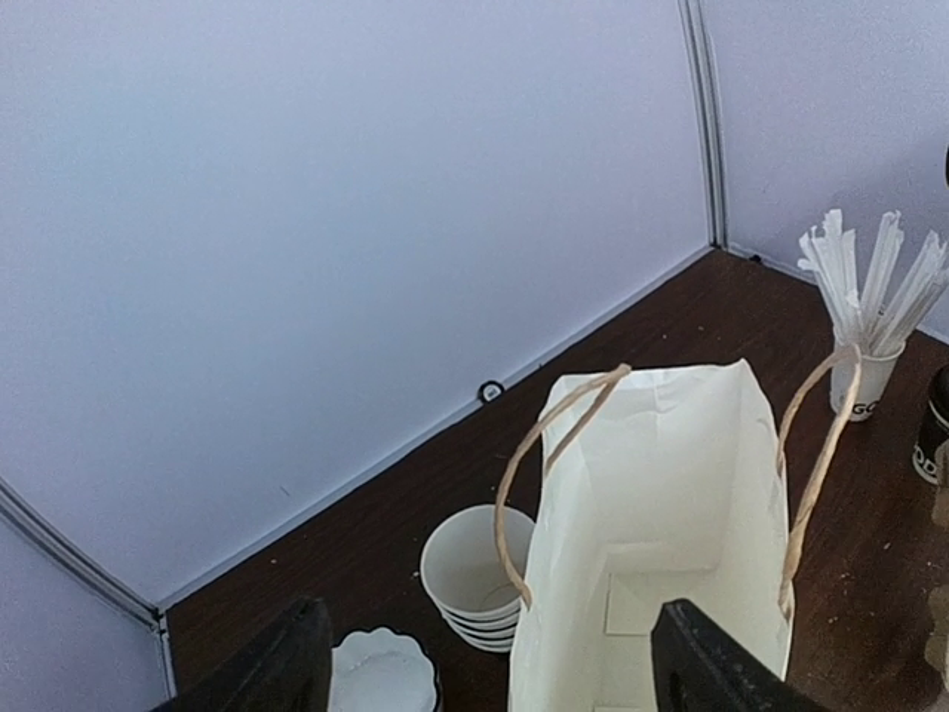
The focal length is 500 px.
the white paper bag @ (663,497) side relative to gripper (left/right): right
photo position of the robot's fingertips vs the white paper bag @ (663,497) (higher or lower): lower
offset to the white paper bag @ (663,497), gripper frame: right: 5.2 inches; down: 5.9 inches; forward: 8.9 inches
